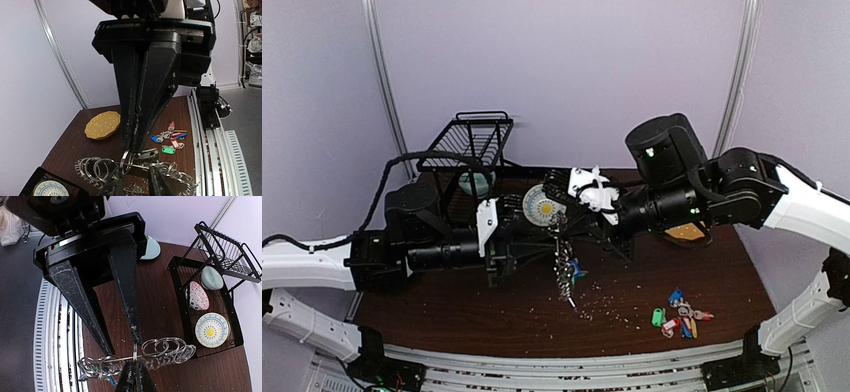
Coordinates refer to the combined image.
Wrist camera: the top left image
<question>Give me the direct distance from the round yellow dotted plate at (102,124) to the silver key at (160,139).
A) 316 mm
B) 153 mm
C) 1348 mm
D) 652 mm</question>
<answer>A</answer>
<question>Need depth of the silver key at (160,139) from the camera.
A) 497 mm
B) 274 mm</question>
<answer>A</answer>
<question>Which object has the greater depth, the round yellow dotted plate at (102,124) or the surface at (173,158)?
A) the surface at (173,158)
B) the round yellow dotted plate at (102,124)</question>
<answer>B</answer>
